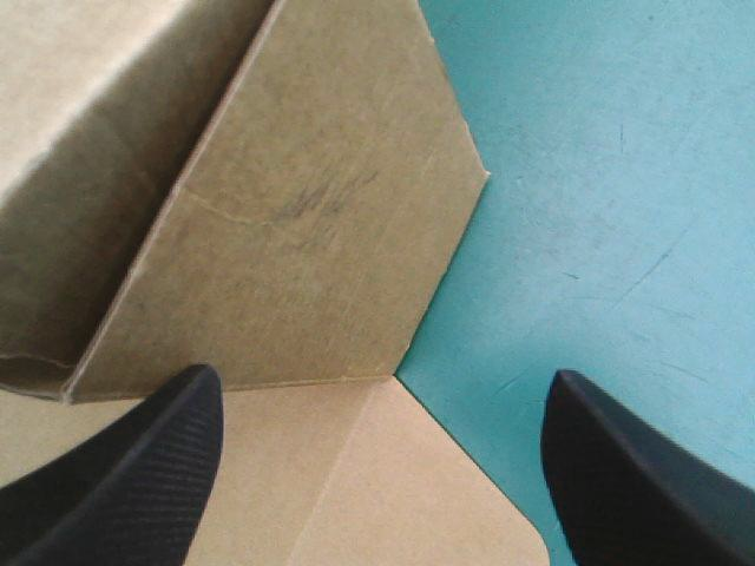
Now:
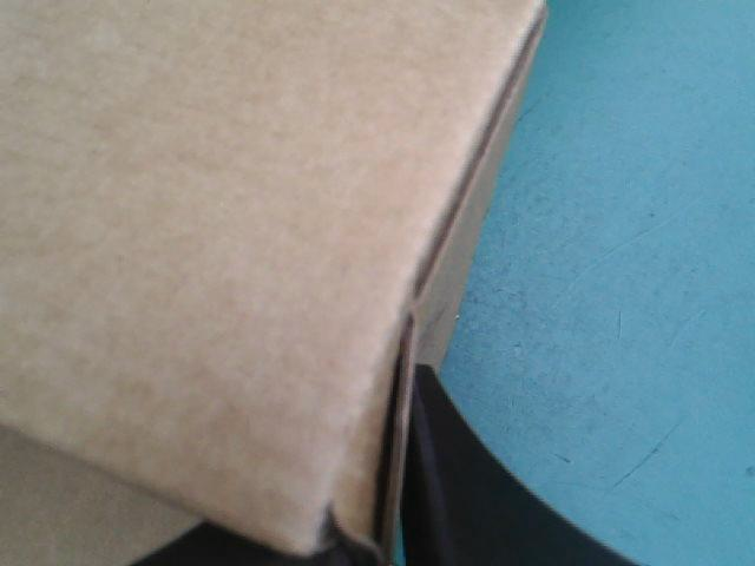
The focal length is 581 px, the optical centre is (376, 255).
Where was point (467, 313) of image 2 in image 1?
hidden
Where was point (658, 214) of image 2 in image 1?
[659, 15]
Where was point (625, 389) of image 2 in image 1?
[632, 202]
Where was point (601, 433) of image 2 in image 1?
[608, 247]
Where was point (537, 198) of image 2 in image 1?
[528, 25]
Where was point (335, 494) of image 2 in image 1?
moved
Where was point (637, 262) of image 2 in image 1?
[639, 71]
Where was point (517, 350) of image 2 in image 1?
[519, 182]
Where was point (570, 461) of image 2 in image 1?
[579, 277]
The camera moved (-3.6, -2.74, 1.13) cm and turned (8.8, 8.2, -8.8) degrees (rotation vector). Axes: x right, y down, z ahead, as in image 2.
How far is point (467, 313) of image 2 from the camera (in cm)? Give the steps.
Match in image 1: hidden, so can't triangulate
Depth ≈ 27.1 cm
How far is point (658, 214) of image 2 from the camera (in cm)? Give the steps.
Match in image 1: (659, 15)
Lens distortion: small
With the camera's turn undone = (659, 15) rotated by (-8.8, -8.2, 8.8) degrees = (576, 159)
Shift in x = 576 − 658 = -82 px
Pixels from centre = 576 − 376 = 200 px
Depth = (focal length × move right − pixels from centre × move ahead) / shift = (581 × (-3.6) − 200 × 1.13) / (-82) = (-2091.6 − 226) / (-82) = -2317.6 / (-82) = 28.3 cm
